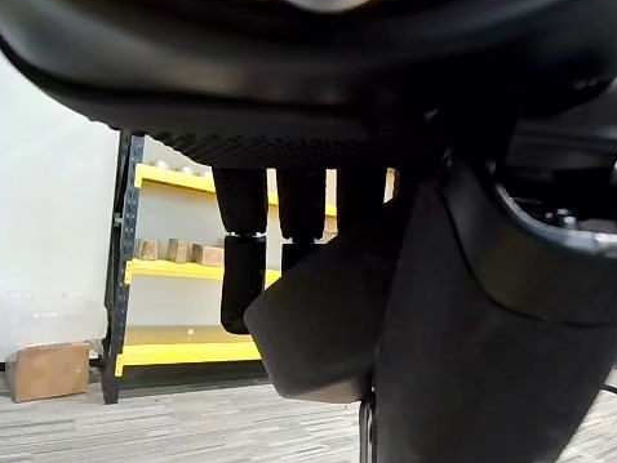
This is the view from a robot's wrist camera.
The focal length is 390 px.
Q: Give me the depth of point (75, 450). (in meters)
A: Around 1.455 meters.
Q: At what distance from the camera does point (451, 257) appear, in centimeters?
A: Roughly 6.7 centimeters from the viewpoint.
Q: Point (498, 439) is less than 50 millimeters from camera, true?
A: no
